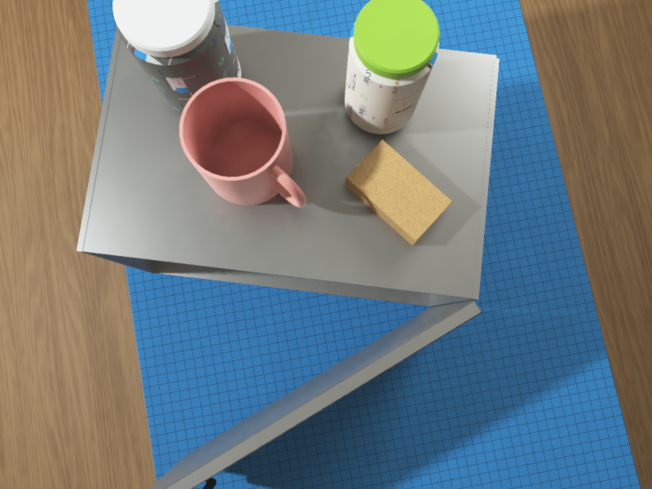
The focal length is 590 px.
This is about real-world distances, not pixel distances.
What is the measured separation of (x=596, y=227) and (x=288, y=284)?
0.976 metres

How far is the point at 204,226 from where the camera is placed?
0.596 meters

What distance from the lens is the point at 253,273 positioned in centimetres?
83.9

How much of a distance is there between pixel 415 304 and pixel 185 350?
329 mm

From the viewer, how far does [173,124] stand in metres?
0.611

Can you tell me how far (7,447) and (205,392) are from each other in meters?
0.874

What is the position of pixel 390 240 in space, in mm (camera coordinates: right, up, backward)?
(65, 4, -595)

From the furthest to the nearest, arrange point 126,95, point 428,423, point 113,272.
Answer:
1. point 113,272
2. point 428,423
3. point 126,95

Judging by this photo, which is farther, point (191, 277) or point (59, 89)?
point (59, 89)

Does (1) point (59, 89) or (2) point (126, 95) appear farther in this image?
(1) point (59, 89)

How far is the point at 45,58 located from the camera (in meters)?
1.538

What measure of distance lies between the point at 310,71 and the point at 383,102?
13.3cm

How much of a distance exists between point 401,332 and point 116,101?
1.343ft

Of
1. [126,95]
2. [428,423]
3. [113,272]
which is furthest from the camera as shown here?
[113,272]

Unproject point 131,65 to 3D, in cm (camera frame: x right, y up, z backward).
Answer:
(-20.3, 18.7, -61.9)

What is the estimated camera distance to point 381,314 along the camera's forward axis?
0.838m

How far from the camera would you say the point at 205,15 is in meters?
0.469

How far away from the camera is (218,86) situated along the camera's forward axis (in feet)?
1.688

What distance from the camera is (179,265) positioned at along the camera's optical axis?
2.759 ft

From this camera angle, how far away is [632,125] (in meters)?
1.515

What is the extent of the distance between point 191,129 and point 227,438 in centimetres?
36.0

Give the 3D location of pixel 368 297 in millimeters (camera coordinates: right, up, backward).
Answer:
(60, -75, -835)
